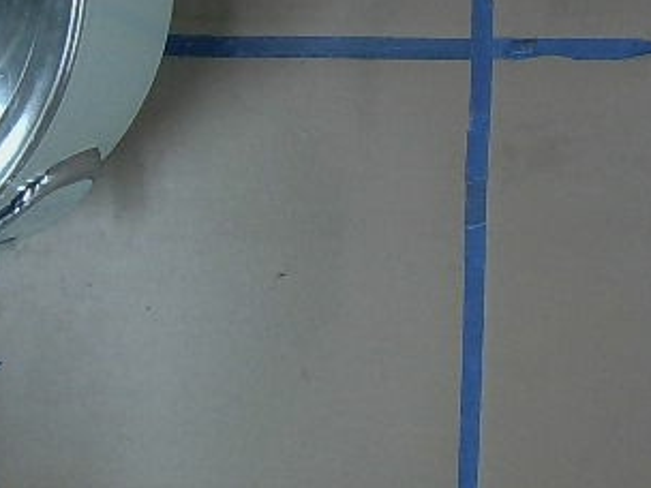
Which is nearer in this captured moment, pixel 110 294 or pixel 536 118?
pixel 536 118

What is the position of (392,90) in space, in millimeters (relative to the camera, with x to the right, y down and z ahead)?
(31, -72, 461)

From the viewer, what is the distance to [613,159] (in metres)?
0.460

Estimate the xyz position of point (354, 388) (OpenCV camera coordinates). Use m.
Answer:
(0.015, 0.071, 0.497)

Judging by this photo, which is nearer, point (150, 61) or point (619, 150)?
point (150, 61)

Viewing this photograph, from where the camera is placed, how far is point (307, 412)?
0.502m

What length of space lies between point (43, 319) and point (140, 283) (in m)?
0.051

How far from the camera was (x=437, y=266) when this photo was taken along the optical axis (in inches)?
18.88

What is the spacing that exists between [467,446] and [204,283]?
0.503ft

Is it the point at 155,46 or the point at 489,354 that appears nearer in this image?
the point at 155,46

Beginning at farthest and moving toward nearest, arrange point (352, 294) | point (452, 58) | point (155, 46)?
point (352, 294)
point (452, 58)
point (155, 46)

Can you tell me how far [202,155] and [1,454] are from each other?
0.608 feet

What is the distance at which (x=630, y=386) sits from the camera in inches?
19.13

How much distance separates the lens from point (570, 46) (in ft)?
1.476

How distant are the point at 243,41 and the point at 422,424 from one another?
0.207 meters

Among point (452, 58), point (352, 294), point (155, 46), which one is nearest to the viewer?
point (155, 46)

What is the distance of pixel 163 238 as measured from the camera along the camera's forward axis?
0.487m

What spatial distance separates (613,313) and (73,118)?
269mm

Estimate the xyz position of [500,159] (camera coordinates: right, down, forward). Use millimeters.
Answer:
(82, -40, 465)

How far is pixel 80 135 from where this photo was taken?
0.374 meters

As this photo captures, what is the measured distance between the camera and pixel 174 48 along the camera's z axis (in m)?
0.464

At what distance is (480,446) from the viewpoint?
0.499 metres

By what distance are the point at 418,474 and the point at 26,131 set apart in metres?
0.268
